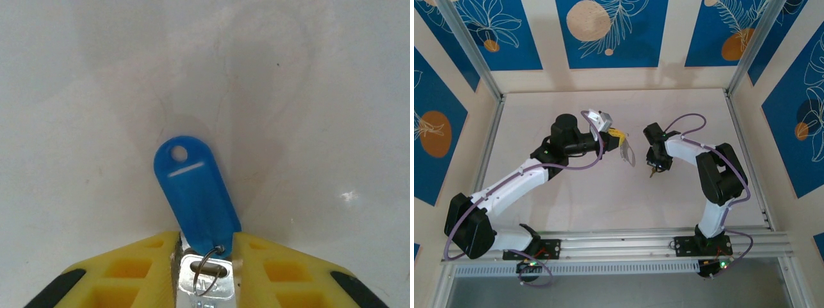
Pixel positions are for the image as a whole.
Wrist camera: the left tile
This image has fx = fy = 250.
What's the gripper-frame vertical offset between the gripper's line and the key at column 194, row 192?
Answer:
Up: 2.0 cm
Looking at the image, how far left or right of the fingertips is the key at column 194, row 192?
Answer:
Left: 0.5 cm
